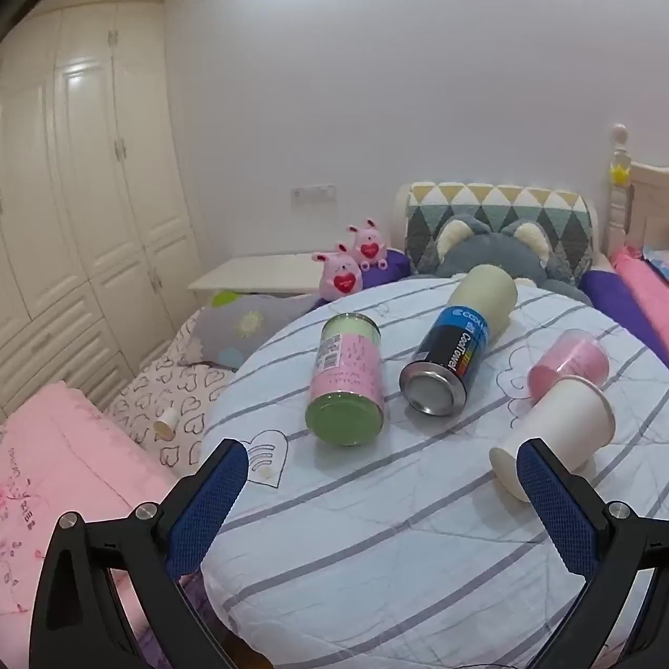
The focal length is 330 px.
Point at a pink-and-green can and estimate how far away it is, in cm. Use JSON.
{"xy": [348, 386], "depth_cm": 25.7}
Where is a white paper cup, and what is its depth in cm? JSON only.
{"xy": [557, 431], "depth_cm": 20.0}
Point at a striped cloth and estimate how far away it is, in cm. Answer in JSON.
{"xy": [388, 529], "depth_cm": 21.3}
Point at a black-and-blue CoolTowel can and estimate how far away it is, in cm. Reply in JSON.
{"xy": [454, 349], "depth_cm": 29.3}
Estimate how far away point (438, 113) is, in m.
0.997
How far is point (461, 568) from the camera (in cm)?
17.9
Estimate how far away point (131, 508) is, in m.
0.430
